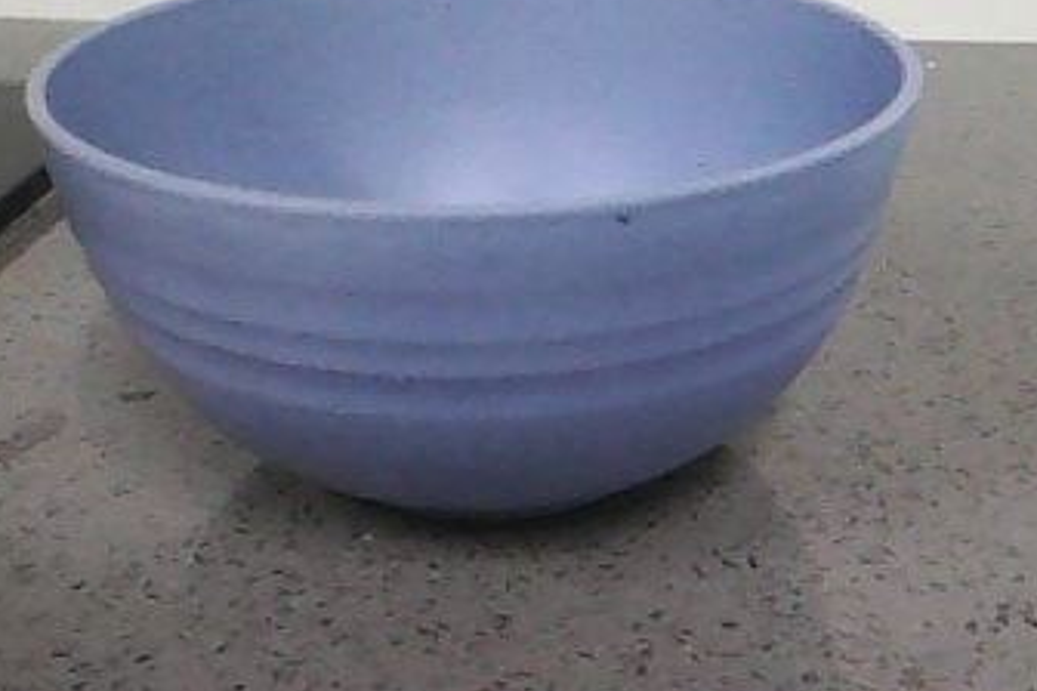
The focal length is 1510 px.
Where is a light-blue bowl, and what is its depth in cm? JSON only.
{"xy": [473, 235], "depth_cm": 19.7}
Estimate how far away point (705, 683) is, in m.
0.227
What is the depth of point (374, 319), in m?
0.206
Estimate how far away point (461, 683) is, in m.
0.227
